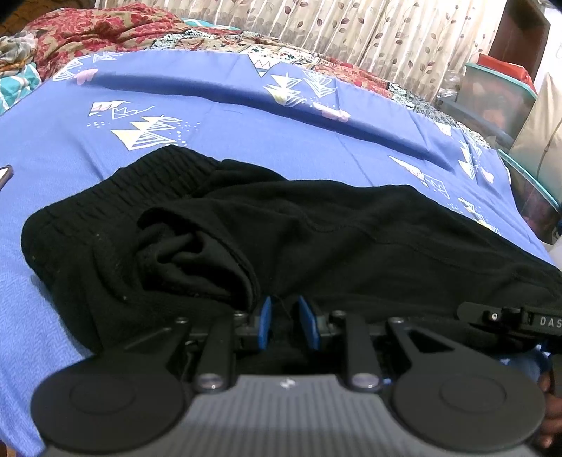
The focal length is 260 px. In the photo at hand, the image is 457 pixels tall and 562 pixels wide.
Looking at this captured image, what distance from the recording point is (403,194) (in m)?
0.298

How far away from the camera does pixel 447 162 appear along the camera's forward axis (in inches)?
23.94

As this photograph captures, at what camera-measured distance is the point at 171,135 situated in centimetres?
28.7

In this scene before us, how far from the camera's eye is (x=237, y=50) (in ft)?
1.717

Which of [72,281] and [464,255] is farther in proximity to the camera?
[464,255]

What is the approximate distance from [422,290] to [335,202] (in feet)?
0.368

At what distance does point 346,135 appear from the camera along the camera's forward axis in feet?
1.716

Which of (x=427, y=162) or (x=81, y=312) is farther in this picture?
(x=427, y=162)

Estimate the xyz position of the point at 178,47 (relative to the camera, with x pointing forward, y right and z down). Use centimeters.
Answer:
(50.1, -28.3, -51.1)

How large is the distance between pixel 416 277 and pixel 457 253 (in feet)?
0.295

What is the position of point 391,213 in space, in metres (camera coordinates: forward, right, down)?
(0.261, 0.109, -0.031)

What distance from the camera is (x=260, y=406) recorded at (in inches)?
2.01

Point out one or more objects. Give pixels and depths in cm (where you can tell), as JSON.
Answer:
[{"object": "red flowered blanket", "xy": [87, 35]}, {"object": "leaf-print curtain", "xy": [351, 27], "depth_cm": 97.4}, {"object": "blue patterned bedsheet", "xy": [245, 140], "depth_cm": 34.2}]

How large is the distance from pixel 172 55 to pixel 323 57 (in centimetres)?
59.3

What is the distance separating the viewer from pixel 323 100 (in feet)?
1.689

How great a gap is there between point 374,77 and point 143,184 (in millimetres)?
952

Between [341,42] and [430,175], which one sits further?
[341,42]

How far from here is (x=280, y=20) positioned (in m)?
0.932
